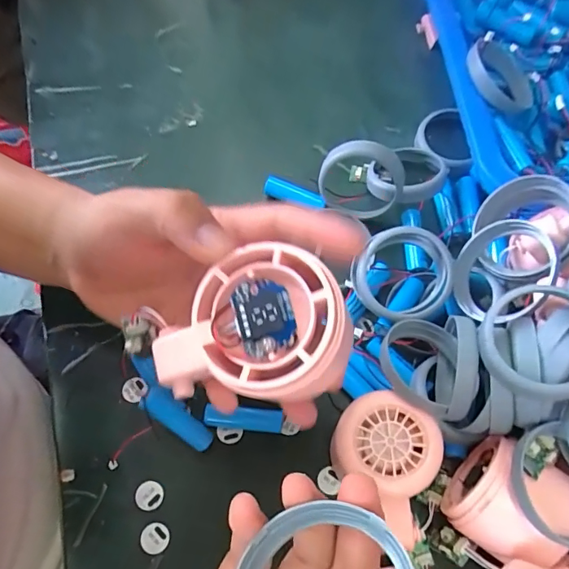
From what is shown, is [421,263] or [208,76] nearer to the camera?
[421,263]

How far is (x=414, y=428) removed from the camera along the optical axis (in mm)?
231

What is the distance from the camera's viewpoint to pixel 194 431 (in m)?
0.264

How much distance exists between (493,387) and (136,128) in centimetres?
33.9

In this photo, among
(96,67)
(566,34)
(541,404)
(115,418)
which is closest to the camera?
(541,404)

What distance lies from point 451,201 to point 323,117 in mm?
132

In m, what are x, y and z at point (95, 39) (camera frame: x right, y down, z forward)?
(-0.162, -0.205, 0.440)

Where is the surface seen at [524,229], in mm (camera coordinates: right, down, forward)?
(137, -28, 259)

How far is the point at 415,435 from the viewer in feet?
0.753

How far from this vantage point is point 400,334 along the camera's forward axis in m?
0.267

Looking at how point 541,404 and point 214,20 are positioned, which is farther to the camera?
point 214,20

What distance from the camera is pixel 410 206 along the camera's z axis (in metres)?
0.338

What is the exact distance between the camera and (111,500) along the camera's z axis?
263 mm

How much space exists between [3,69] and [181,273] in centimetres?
64.9

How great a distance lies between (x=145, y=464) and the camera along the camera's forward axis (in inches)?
10.70

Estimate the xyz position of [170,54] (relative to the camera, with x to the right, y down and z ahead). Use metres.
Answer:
(-0.097, -0.193, 0.436)

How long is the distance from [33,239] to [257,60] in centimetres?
27.5

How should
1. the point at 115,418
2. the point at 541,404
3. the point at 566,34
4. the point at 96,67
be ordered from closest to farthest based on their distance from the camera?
the point at 541,404
the point at 115,418
the point at 566,34
the point at 96,67

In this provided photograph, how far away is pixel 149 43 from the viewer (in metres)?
0.446

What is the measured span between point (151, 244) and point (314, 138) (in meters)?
0.224

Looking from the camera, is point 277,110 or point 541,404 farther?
point 277,110

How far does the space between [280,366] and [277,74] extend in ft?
1.091

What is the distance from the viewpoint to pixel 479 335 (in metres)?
0.226
